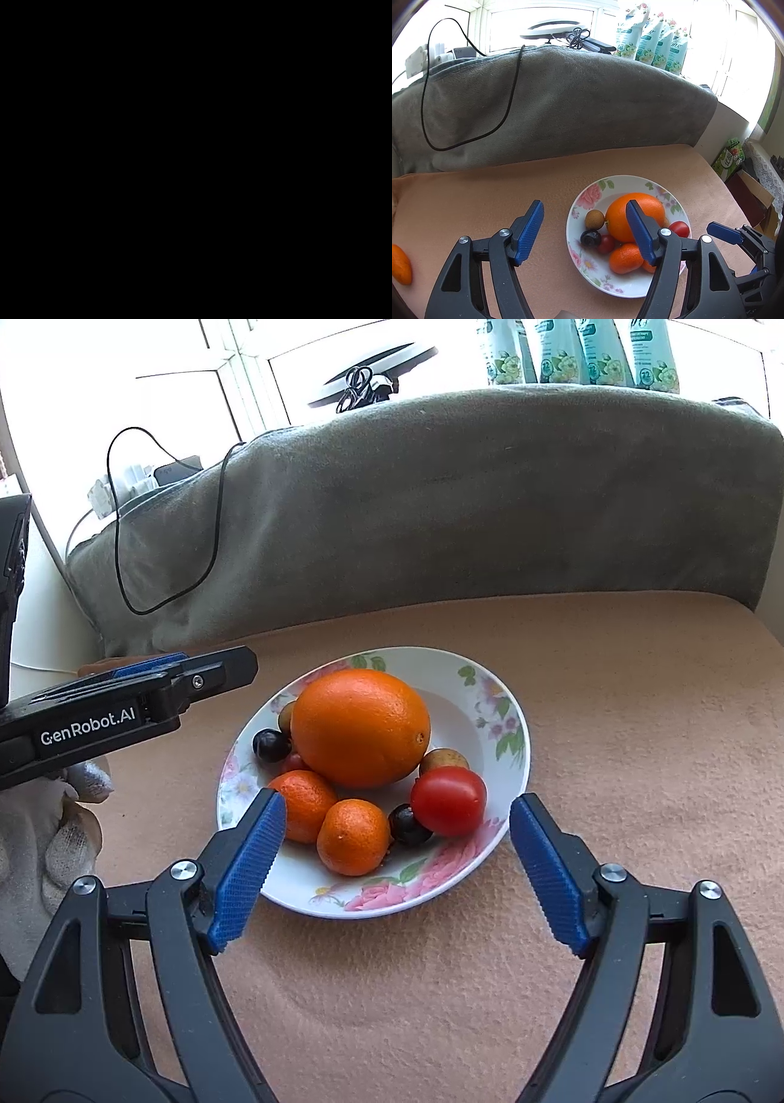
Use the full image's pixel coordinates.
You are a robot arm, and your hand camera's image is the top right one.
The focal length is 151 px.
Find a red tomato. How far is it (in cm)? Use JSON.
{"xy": [681, 227], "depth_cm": 15.5}
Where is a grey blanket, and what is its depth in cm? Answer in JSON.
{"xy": [563, 98], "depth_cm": 18.6}
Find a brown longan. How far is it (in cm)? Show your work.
Pixel: (594, 219)
Endpoints: (584, 219), (605, 220)
Span in pixels = √((605 − 584)² + (220 − 219)²) = 21 px
Real span ≈ 2.4 cm
Depth = focal length × real span ÷ span in pixels = 151 × 2.4 ÷ 21 = 17.3 cm
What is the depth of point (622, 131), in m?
0.267
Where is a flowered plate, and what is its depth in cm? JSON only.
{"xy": [588, 270], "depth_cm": 13.1}
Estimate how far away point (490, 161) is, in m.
0.211
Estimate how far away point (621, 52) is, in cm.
32.8
